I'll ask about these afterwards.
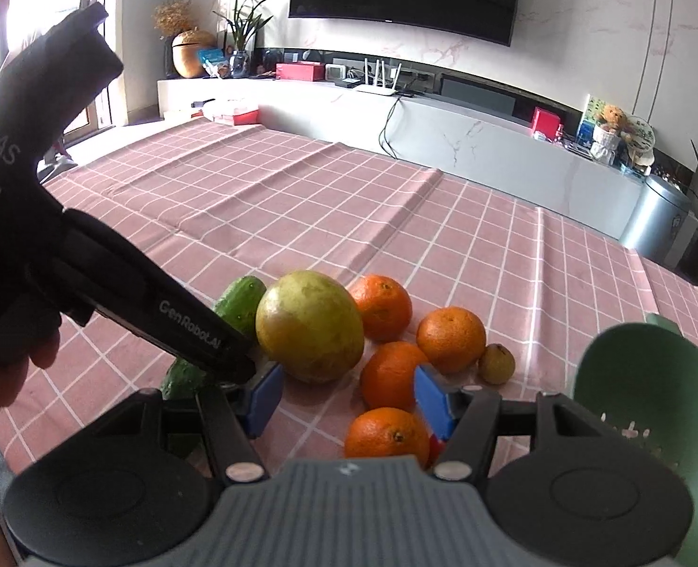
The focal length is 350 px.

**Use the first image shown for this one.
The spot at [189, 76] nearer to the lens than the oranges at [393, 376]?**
no

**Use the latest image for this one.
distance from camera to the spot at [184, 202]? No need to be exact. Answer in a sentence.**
The spot at [184, 202] appears at a camera distance of 41 centimeters.

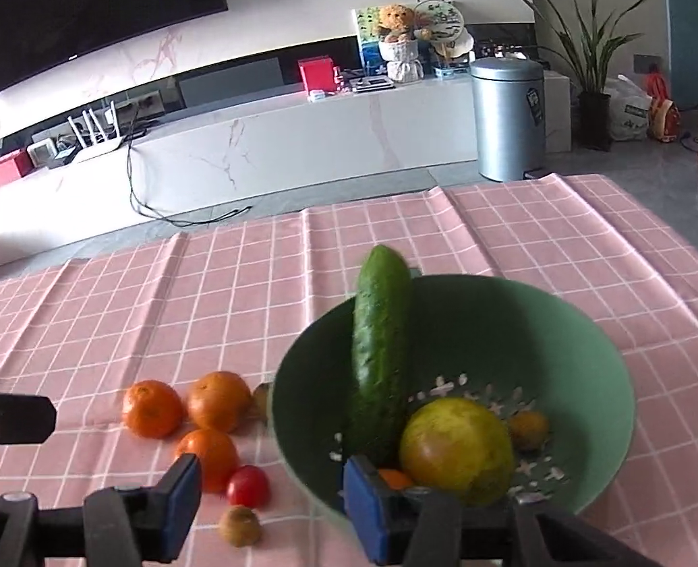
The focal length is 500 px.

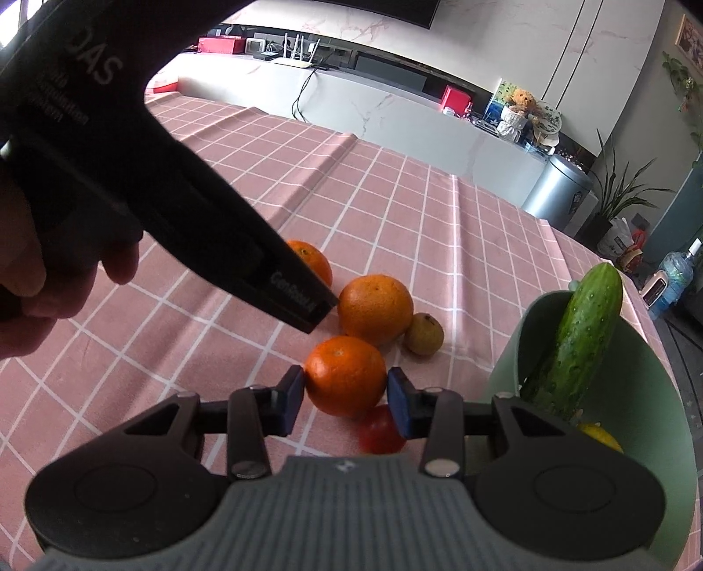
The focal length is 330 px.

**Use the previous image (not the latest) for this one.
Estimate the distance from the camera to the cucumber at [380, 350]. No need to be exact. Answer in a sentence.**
From where the picture was taken, the cucumber at [380, 350] is about 29 centimeters away.

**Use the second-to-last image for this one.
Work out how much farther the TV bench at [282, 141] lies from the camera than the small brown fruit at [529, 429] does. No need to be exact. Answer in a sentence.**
From the camera, the TV bench at [282, 141] is more distant than the small brown fruit at [529, 429] by 142 centimeters.

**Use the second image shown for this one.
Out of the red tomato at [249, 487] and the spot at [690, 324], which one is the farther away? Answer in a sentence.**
Between the spot at [690, 324] and the red tomato at [249, 487], the one that lies farther from the camera is the spot at [690, 324].

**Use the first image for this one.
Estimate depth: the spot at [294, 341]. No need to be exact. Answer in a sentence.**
The image puts the spot at [294, 341] at a depth of 20 centimeters.

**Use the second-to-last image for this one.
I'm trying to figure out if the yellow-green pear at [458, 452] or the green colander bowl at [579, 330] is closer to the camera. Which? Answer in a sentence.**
For the yellow-green pear at [458, 452] versus the green colander bowl at [579, 330], closer to the camera is the yellow-green pear.

